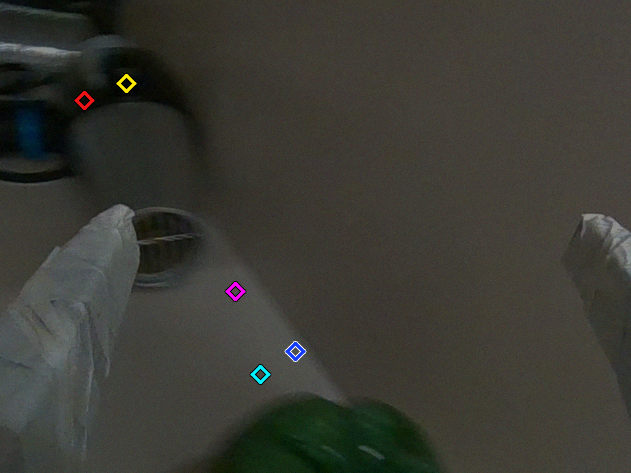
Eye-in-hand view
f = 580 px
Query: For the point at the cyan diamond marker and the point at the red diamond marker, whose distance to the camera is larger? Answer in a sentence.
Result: Of the point at the cyan diamond marker and the point at the red diamond marker, the one with the larger depth is the point at the red diamond marker.
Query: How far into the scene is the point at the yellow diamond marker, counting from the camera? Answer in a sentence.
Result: Measured from the camera, the point at the yellow diamond marker is 0.358 metres away.
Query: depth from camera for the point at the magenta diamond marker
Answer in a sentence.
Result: Measured from the camera, the point at the magenta diamond marker is 0.343 metres away.
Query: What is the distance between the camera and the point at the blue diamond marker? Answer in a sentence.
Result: From the lens, the point at the blue diamond marker is about 0.313 metres away.
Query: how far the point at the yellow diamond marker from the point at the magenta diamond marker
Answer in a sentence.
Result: The point at the magenta diamond marker lies at a distance from the point at the yellow diamond marker of about 0.144 metres.
